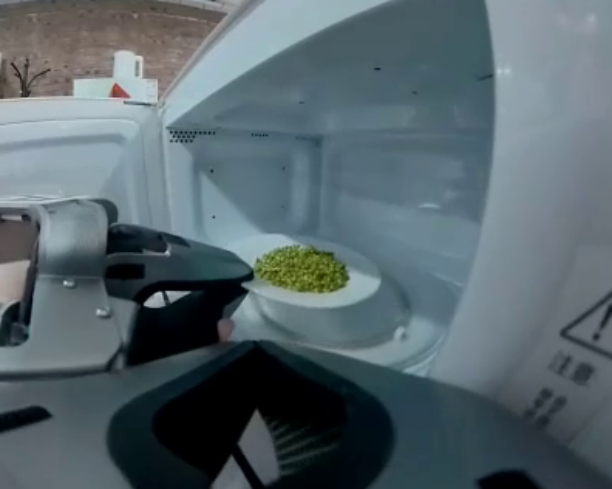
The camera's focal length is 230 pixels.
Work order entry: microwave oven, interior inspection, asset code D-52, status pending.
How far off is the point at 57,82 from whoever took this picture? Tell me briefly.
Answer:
About 83.5 centimetres.
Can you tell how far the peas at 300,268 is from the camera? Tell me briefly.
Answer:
21.1 centimetres, roughly.
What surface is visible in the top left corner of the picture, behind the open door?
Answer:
A brick wall.
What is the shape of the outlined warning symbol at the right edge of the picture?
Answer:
The warning symbol is triangular.
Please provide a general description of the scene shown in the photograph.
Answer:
The photograph shows the open interior of a white microwave oven, in which a white dish holds a heap of small green pieces of food. Dark gripper parts occupy the foreground and reach towards the dish. A brick wall and a few objects are visible in the background at the upper left.
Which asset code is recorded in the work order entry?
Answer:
The recorded asset code is D-52.
